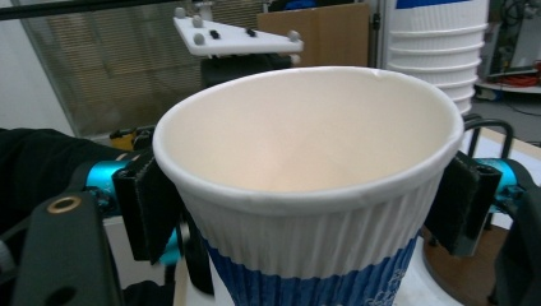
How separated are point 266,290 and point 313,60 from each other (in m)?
1.943

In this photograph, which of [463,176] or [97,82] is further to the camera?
[97,82]

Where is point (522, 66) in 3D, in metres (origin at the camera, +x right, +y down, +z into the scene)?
(2.178, -0.740, 2.383)

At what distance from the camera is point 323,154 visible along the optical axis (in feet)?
0.362

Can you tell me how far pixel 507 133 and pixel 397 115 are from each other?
21.8 centimetres

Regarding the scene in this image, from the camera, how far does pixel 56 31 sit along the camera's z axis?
2.231m

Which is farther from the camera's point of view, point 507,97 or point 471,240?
point 507,97

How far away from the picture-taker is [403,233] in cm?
6.1

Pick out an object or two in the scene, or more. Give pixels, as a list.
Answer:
- cup [306, 191]

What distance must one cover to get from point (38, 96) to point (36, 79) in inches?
4.84

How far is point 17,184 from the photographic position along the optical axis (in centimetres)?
31.8

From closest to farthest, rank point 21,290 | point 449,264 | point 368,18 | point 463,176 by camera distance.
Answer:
point 21,290
point 463,176
point 449,264
point 368,18

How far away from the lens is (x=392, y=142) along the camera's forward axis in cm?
9.4

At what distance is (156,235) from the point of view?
84 millimetres

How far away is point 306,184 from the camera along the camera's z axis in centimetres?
11.6

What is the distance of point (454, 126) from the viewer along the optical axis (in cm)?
6.5

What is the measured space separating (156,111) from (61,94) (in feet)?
2.563

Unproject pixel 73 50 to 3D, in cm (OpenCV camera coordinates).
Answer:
(-166.1, -86.0, 231.5)
